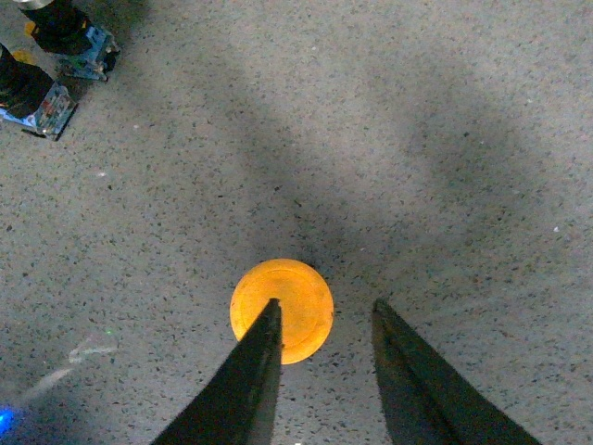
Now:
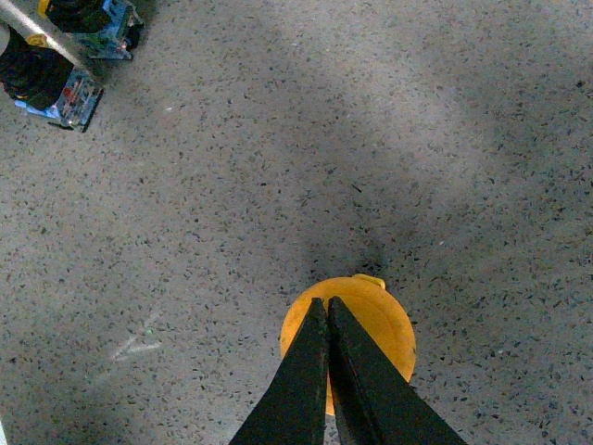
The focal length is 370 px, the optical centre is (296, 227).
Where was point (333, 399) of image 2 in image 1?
on the gripper
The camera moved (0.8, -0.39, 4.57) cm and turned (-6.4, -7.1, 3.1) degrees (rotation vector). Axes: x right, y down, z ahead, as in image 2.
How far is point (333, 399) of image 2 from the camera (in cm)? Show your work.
Same point in image 1: it moves with the camera, so can't triangulate
Depth by eye ≈ 9.1 cm
